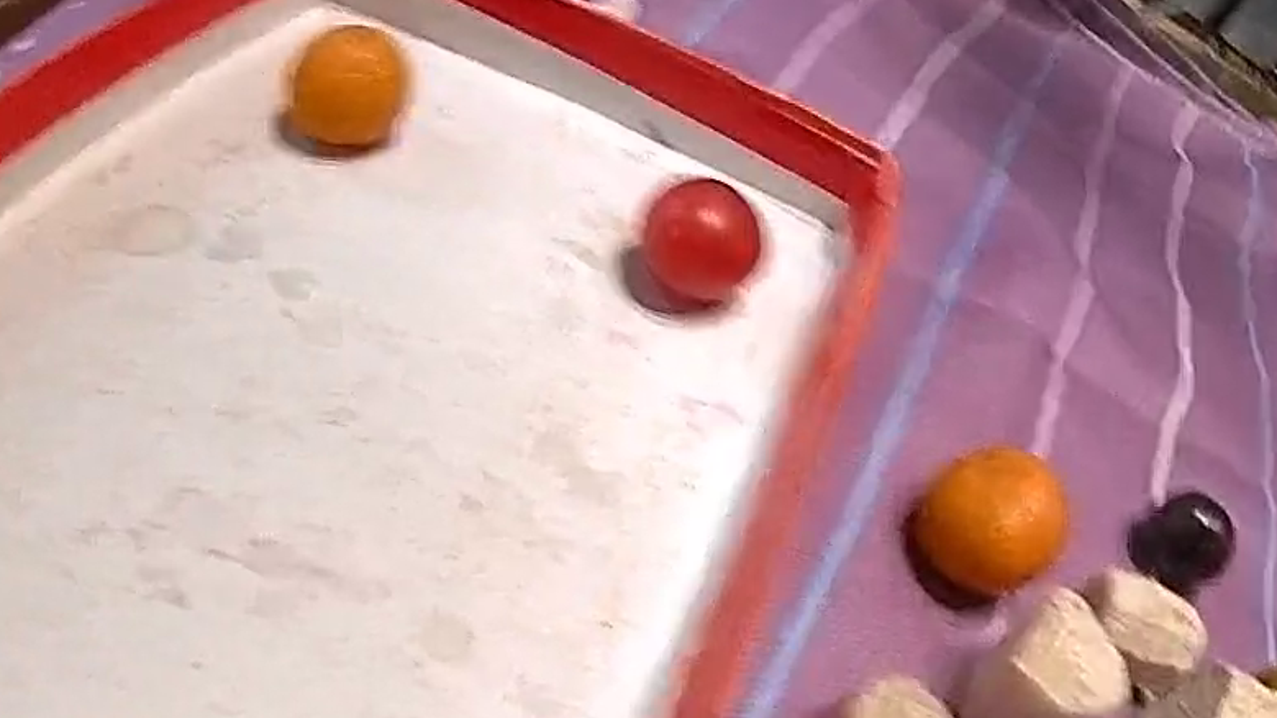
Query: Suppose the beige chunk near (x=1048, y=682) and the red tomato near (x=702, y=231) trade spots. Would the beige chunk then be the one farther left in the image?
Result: yes
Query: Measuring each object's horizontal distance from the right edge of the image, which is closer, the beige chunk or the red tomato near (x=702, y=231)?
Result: the beige chunk
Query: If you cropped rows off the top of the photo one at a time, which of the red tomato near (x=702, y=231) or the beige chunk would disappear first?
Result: the red tomato
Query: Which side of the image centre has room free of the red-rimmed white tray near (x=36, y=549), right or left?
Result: right
